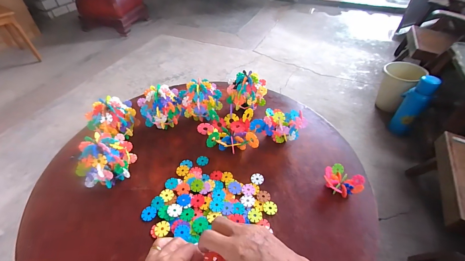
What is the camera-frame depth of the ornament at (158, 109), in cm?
70.1
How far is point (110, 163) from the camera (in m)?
0.509
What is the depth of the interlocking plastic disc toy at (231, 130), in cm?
66.7
